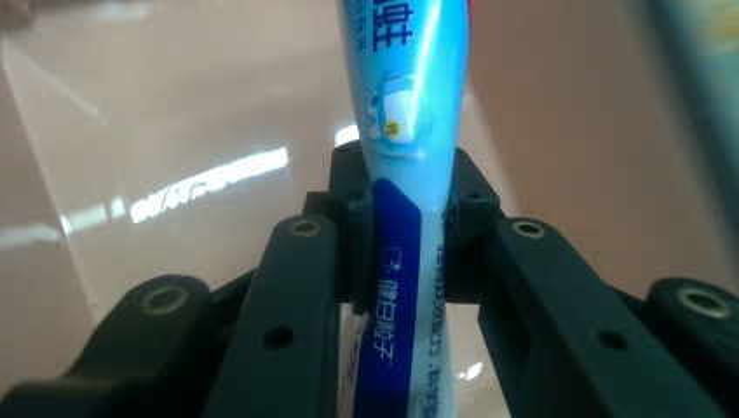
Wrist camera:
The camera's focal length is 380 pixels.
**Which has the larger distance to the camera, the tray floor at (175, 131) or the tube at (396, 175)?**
tray floor

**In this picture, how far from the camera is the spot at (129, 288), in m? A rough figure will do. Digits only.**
0.13

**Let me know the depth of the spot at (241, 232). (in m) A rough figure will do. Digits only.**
0.14

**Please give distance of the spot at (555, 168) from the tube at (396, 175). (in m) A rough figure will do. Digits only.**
0.10

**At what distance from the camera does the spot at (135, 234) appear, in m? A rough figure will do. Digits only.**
0.13

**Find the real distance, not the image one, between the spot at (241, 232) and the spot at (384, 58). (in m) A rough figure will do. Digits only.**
0.09

